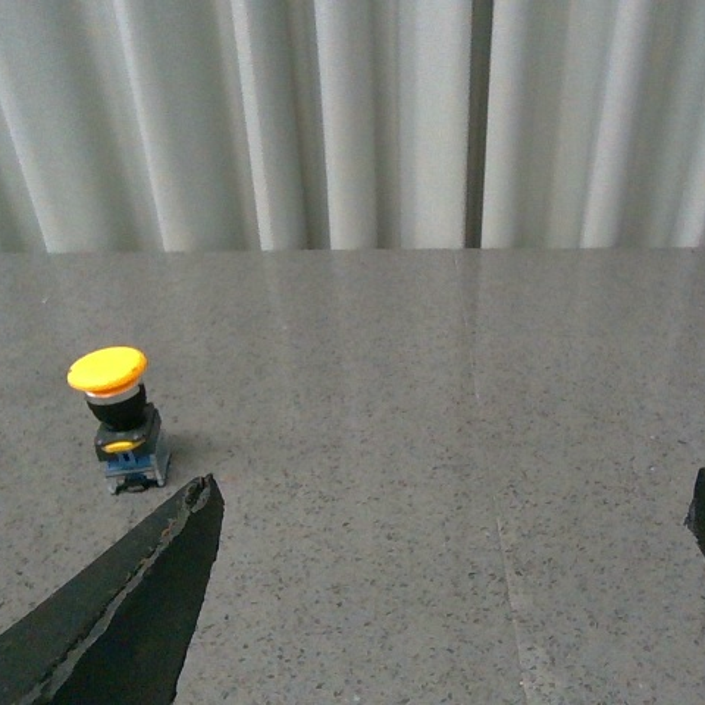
gap between jaw tips and the yellow cap near [109, 370]?
Answer:
9.9 in
